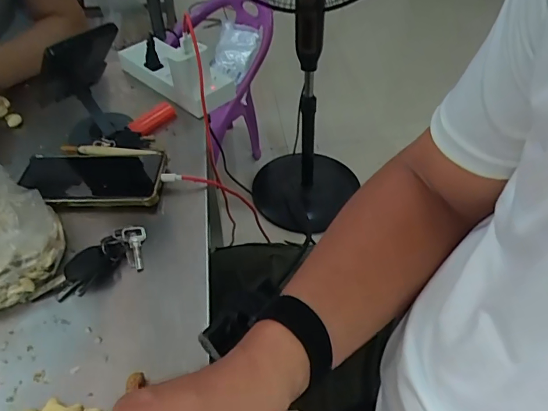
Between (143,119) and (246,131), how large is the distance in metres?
1.142

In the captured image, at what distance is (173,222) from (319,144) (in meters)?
1.168

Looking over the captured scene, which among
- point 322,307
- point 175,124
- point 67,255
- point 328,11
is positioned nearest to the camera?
point 322,307

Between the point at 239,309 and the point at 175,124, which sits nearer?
the point at 239,309

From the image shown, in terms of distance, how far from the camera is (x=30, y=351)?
377 millimetres

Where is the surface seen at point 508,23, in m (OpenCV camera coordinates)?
(0.141, -0.109, 0.262)

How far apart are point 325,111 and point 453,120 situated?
1150 mm

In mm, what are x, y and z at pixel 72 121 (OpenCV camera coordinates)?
(-275, -115, 597)

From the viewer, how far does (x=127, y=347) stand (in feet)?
1.234

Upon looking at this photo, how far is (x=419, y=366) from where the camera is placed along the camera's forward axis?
287 millimetres

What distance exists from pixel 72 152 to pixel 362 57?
3.304ft

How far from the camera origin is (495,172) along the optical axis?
28.7 cm

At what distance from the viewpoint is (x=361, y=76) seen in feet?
4.645

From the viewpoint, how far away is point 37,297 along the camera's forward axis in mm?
413

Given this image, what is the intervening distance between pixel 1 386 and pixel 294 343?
0.853 feet

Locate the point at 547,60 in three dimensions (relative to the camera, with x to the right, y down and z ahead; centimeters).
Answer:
(13.3, -7.1, 21.3)

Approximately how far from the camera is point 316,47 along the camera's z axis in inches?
43.56

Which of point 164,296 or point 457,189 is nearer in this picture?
point 457,189

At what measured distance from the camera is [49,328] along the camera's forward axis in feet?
1.282

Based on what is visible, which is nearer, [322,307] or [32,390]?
[322,307]

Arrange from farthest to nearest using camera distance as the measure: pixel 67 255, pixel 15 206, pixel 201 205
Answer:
pixel 201 205 > pixel 67 255 > pixel 15 206

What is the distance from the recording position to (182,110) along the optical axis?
617 millimetres

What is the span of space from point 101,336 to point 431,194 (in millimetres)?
303
